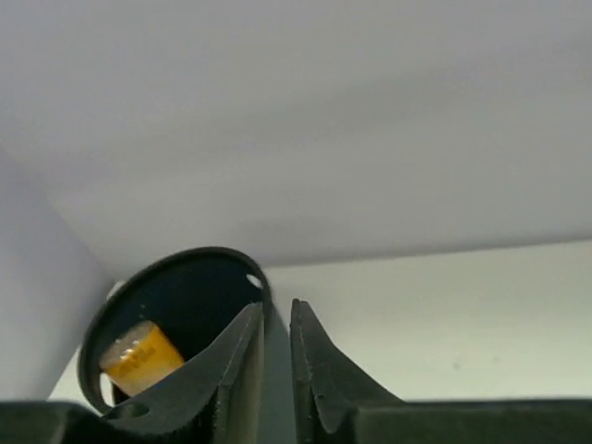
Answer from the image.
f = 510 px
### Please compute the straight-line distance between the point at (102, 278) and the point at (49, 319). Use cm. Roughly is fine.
~14 cm

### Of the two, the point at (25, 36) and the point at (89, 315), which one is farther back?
the point at (89, 315)

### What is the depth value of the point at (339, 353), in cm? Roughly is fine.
~10 cm

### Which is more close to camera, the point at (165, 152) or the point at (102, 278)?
the point at (165, 152)

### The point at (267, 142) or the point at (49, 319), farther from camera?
the point at (49, 319)

